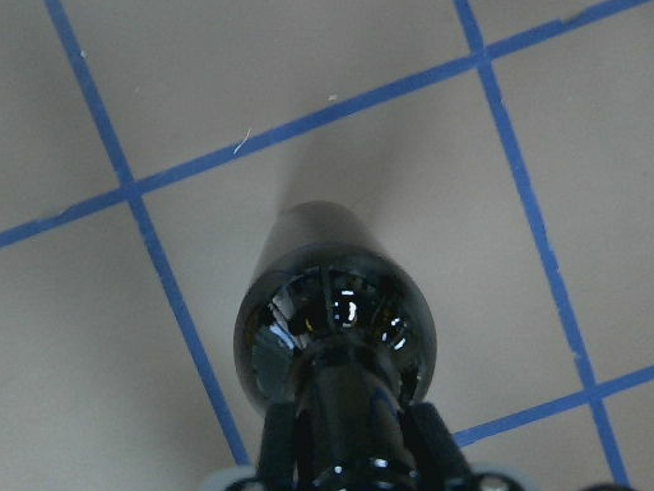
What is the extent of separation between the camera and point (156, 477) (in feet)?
1.360

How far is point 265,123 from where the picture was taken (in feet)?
1.229

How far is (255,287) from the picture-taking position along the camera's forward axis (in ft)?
0.681

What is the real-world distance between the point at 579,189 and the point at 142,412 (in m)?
0.328

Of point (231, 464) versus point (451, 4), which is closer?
point (451, 4)

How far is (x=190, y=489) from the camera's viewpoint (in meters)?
0.416

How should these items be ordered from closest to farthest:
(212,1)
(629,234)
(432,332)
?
(432,332), (212,1), (629,234)

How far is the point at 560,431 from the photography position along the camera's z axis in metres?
0.412

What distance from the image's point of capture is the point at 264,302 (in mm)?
201

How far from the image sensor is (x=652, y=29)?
1.207 ft

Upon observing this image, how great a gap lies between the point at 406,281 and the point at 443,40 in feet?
0.712

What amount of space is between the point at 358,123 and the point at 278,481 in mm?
288

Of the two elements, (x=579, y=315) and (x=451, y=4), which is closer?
(x=451, y=4)

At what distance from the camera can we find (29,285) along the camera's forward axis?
15.37 inches

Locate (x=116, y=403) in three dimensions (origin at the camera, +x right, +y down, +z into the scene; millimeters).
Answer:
(-144, 108, 405)

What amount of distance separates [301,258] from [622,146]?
271 millimetres

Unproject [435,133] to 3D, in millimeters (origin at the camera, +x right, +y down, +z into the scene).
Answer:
(69, -72, 377)

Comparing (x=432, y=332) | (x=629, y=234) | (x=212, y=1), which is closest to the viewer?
(x=432, y=332)

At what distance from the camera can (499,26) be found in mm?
366

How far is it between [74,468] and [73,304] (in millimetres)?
118

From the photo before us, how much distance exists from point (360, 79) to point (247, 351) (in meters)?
0.224

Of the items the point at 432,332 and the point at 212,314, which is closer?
the point at 432,332

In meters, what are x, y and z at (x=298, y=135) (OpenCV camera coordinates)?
(-0.018, -0.071, 0.376)
